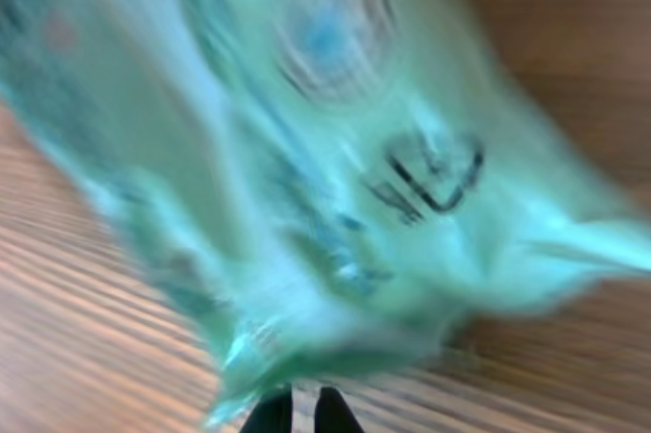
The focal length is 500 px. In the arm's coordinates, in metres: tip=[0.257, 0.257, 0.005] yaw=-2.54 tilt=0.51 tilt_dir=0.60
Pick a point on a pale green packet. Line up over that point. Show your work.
Pale green packet: pixel (274, 106)
Where the gripper would land: (344, 354)
Error right in the picture ~ -0.008 m
Error up in the picture ~ 0.055 m
Picture right, in the arm's axes = (cos(yaw), sin(yaw)) = (cos(-2.54), sin(-2.54)) = (-0.824, -0.566)
Picture up, in the arm's axes = (-sin(yaw), cos(yaw)) = (0.566, -0.824)
Move = error right * picture right + error up * picture up = -0.008 * (-0.824, -0.566) + 0.055 * (0.566, -0.824) = (0.038, -0.041) m
New position = tip + move = (0.257, 0.257) + (0.038, -0.041) = (0.295, 0.216) m
Length of the move = sqrt(0.038**2 + (-0.041)**2) = 0.056 m
Lined up before moving (within 0.02 m)? 0.056 >= 0.02, so no
